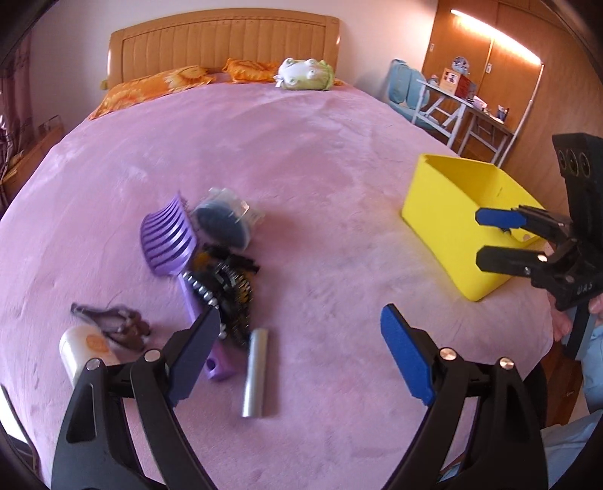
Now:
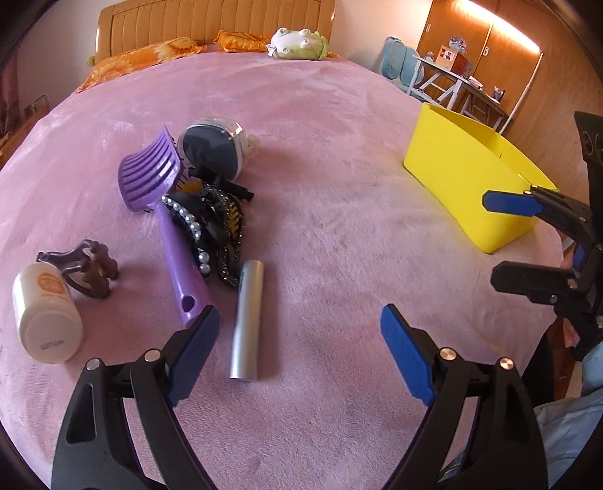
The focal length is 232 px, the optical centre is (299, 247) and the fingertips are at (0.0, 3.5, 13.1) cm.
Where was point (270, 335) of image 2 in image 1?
[272, 387]
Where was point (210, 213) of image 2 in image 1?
[224, 291]
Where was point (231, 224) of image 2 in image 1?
[241, 298]
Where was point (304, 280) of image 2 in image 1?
[299, 344]
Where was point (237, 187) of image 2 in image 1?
[246, 260]
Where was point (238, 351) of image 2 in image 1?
[248, 397]
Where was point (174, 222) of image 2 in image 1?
[195, 294]
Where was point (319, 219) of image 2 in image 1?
[314, 290]
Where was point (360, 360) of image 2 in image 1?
[338, 406]
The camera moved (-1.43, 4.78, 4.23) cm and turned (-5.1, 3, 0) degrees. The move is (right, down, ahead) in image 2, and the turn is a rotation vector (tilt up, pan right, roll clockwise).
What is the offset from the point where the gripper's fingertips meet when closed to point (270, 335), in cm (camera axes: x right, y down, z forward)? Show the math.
In image 1: (272, 387)
Lens distortion: too large to triangulate
Estimated depth ≈ 13.9 cm
Right of the camera ≈ -1.9 cm
Down from the camera ≈ 5.6 cm
Offset = (right, down, depth) - fingertips = (-1.9, 5.6, 13.9) - (0.0, 3.5, 13.1) = (-1.9, 2.1, 0.8) cm
Between the fingers? no
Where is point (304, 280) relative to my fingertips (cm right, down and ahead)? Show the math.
In image 1: (299, 344)
Lens distortion: too large to triangulate
Estimated depth ≈ 16.6 cm
Right of the camera = (x - centre x) × depth / focal length = (304 - 299) × 16.6 / 232 = 0.4 cm
Down from the camera = (y - centre y) × depth / focal length = (280 - 247) × 16.6 / 232 = 2.4 cm
Offset = (right, down, depth) - fingertips = (0.4, 2.4, 16.6) - (0.0, 3.5, 13.1) = (0.4, -1.1, 3.5) cm
Between the fingers? no
